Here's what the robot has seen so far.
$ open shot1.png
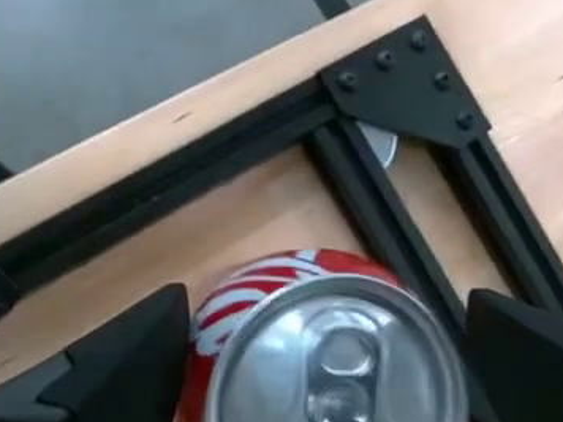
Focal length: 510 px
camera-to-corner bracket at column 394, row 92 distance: 0.228 metres.
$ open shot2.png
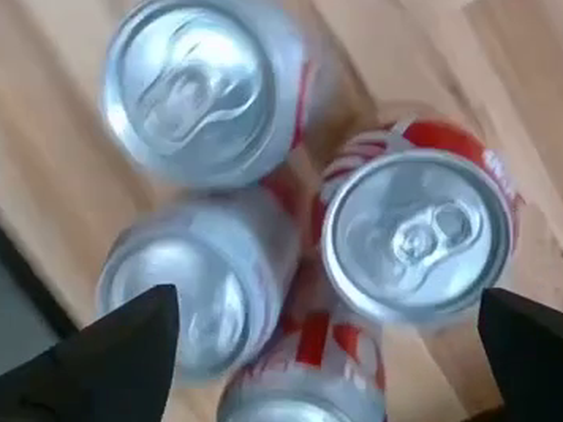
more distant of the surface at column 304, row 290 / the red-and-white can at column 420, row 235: The surface at column 304, row 290.
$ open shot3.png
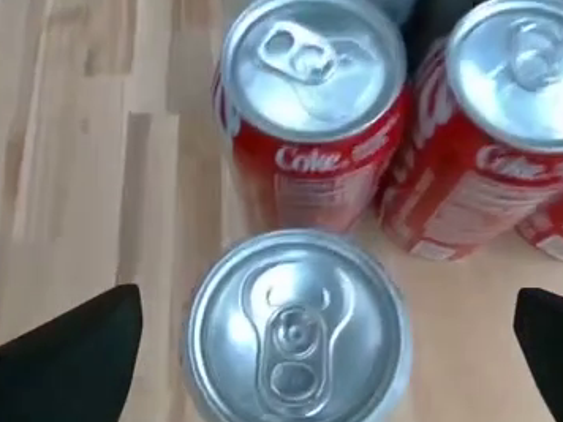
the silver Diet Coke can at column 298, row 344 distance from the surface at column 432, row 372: 0.136 metres.
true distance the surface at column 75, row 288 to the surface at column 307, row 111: 0.320 metres.
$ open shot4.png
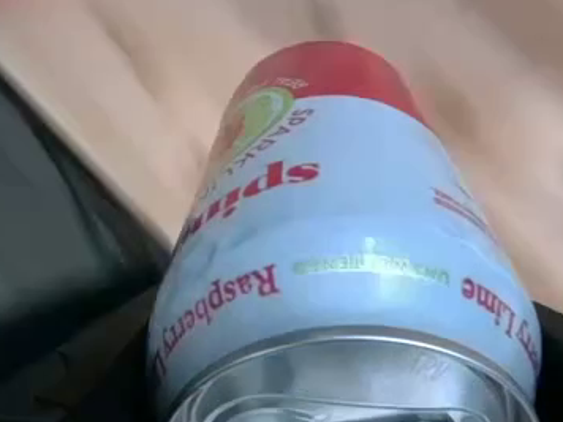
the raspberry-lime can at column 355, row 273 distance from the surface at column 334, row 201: 0.013 metres.
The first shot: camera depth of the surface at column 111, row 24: 0.967 metres.
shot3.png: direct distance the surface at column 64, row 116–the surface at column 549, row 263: 0.395 metres.
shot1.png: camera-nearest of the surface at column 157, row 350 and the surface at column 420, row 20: The surface at column 157, row 350.
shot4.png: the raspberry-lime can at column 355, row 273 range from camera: 0.068 metres.
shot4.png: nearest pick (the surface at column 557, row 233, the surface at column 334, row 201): The surface at column 334, row 201.
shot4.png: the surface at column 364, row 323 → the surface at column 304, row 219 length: 0.018 metres.
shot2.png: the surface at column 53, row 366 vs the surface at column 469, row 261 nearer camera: The surface at column 53, row 366.
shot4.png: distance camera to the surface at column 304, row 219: 0.075 metres.
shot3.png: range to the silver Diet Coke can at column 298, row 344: 0.128 metres.
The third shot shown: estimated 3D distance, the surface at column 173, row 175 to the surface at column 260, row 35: 0.292 metres.
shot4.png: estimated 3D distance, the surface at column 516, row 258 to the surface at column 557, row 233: 0.034 metres.
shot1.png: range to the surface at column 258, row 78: 0.230 metres.
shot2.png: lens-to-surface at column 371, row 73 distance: 0.256 metres.
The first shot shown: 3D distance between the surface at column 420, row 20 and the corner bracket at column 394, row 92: 0.039 metres.
